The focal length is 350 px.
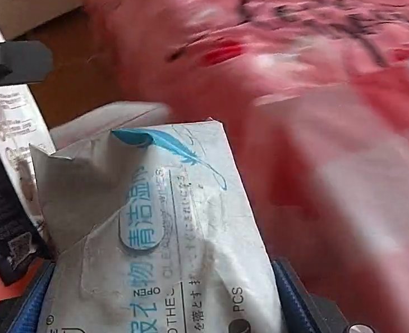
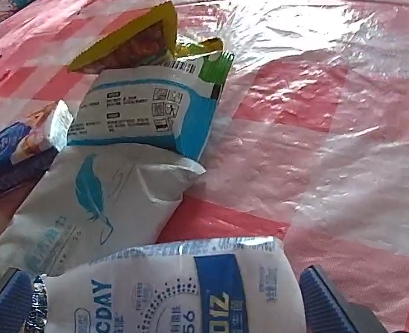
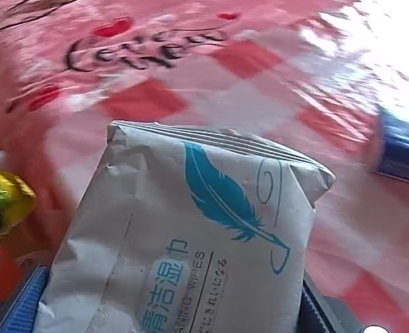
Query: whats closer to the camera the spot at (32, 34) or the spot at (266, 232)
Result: spot at (266, 232)
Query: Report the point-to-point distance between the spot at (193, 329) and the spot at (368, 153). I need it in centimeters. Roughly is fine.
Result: 19
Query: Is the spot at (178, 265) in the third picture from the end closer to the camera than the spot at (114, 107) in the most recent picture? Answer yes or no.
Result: Yes
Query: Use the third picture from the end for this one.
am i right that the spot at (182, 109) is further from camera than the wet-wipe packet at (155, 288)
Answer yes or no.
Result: Yes
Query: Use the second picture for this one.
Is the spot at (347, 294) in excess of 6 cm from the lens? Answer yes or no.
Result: Yes
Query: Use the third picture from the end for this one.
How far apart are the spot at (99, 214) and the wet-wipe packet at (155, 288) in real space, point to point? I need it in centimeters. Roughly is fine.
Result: 3
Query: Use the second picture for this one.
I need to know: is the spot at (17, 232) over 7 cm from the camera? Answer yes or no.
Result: Yes
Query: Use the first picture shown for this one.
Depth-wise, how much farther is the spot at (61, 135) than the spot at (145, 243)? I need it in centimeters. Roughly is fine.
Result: 26
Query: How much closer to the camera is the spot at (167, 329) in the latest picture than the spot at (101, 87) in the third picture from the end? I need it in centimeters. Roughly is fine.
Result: 105
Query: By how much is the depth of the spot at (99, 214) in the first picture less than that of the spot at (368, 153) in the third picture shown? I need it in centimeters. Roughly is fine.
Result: 12
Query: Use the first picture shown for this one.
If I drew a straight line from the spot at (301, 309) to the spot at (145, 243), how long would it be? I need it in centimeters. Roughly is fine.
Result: 5
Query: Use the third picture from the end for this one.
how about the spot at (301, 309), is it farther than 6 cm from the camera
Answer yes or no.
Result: Yes
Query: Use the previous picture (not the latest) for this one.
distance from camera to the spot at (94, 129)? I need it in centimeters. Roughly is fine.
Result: 20
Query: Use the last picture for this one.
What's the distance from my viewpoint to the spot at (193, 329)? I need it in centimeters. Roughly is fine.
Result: 9
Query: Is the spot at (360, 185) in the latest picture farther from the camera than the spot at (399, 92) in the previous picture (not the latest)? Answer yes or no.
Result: Yes
